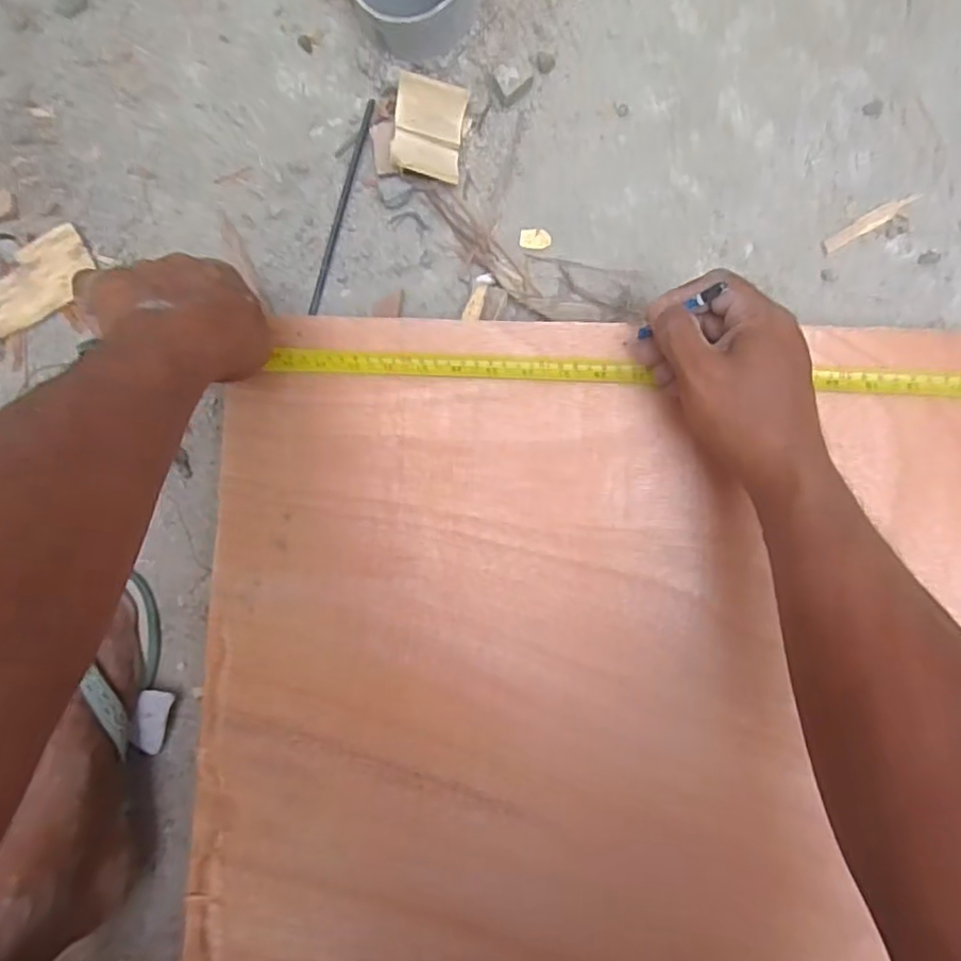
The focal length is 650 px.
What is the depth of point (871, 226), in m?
0.478
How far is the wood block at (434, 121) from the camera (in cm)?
49.7
